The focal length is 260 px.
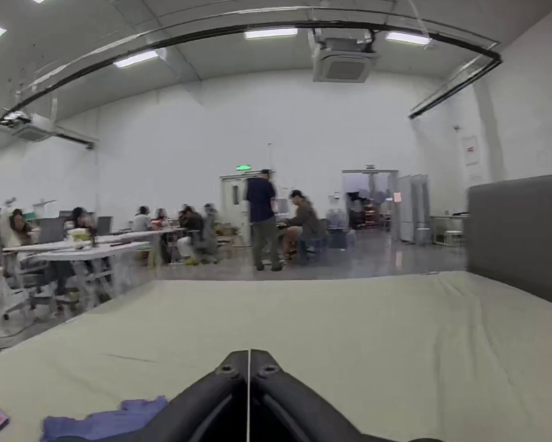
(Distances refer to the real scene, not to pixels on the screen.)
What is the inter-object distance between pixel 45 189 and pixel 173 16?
8.111 metres

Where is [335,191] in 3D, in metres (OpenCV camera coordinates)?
(1.705, -0.839, 7.264)

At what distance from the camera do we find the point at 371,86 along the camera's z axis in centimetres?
714.2

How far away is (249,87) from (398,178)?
5.083 m

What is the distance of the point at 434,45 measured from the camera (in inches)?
207.19

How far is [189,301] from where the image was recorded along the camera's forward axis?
1076mm

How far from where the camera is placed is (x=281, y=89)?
7.195m

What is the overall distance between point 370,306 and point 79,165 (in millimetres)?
9893

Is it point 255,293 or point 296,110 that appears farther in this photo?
point 296,110

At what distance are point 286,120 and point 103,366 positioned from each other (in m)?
7.533

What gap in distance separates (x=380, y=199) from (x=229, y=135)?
5.014 meters

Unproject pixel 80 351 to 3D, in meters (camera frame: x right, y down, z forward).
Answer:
(-0.556, 0.374, 0.536)

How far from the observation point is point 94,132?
7259 millimetres

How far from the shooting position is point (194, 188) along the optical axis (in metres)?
7.308

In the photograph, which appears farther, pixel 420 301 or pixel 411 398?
pixel 420 301

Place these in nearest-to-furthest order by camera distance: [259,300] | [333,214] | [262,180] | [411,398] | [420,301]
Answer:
[411,398] → [420,301] → [259,300] → [262,180] → [333,214]

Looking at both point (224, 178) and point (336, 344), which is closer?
point (336, 344)

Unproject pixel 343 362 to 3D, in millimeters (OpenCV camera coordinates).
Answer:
(175, 345, 566)

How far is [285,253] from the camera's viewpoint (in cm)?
428.0

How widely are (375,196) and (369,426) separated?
813.2cm

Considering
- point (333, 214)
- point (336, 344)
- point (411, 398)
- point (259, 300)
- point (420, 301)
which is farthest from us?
point (333, 214)

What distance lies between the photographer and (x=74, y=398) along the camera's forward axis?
341 millimetres

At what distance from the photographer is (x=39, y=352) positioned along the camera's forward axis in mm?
469
